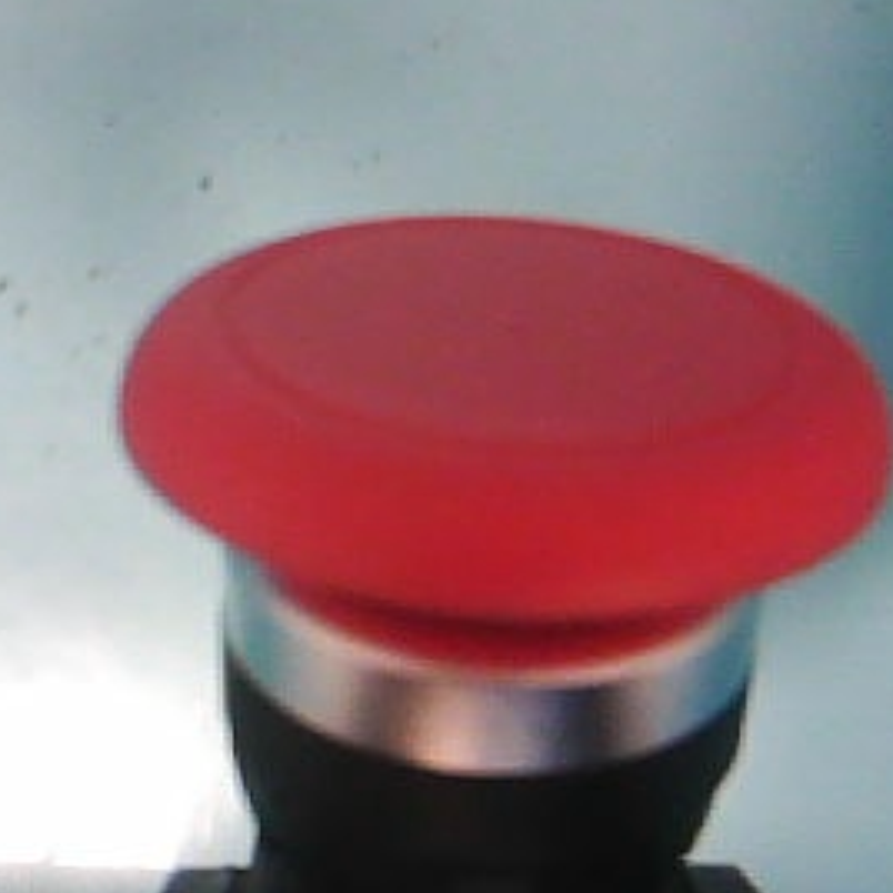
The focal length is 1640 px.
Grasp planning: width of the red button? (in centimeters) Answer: 4.2
